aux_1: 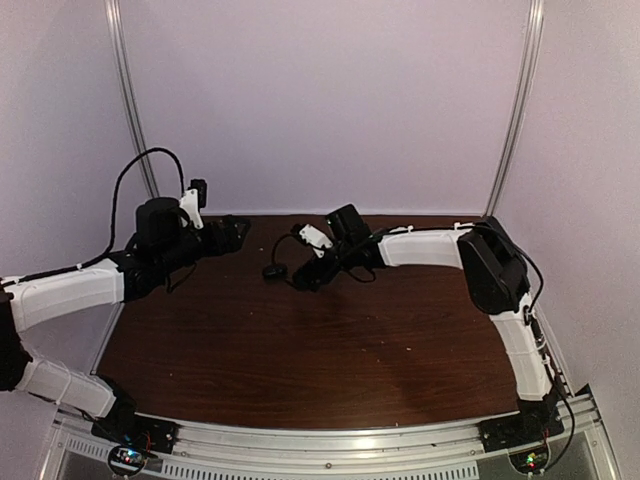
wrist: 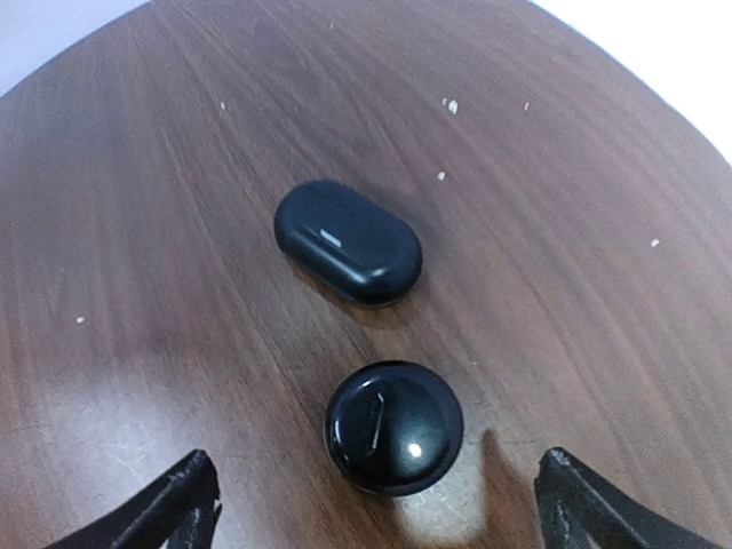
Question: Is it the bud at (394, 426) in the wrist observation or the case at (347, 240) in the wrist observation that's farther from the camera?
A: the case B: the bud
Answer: A

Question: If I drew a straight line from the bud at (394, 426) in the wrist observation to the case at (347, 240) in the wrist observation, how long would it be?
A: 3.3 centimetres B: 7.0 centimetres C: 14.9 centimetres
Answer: B

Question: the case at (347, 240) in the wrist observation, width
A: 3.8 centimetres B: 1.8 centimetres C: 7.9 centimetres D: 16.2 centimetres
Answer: A

